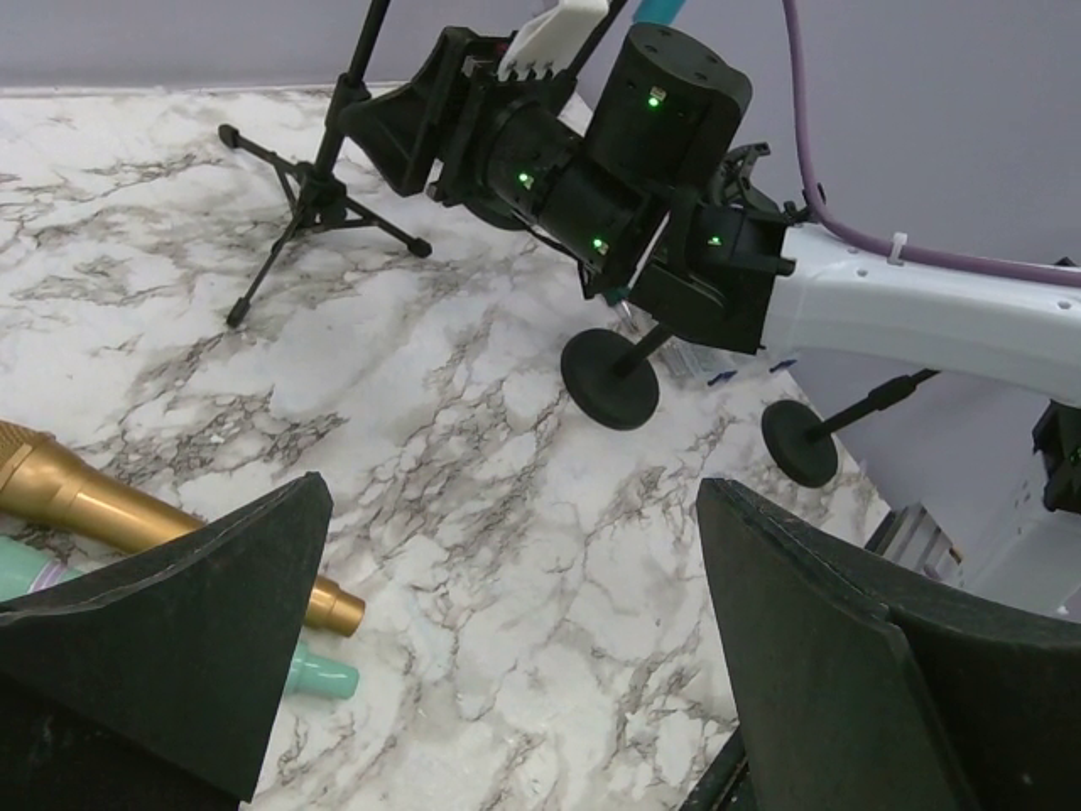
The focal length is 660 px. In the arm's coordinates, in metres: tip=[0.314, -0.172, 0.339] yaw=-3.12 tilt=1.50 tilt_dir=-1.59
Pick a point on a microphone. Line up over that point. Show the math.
Microphone: at (51, 489)
Where the gripper would land: (267, 724)
Offset right in the picture ≈ -0.139 m
Offset up in the picture ≈ 0.095 m
Picture right, in the arm's axes = (cos(yaw), sin(yaw)) = (cos(-3.12), sin(-3.12)) = (-1.000, -0.022)
Picture up, in the arm's axes = (-sin(yaw), cos(yaw)) = (0.022, -1.000)
Move = offset right × picture right + offset up × picture up = -0.139 × (-1.000, -0.022) + 0.095 × (0.022, -1.000) = (0.141, -0.092) m
New position = tip + move = (0.314, -0.172) + (0.141, -0.092) = (0.455, -0.264) m
Length of the move = √(0.141² + (-0.092)²) = 0.168 m
Lined up already (within 0.02 m)? 0.168 ≥ 0.02, so no
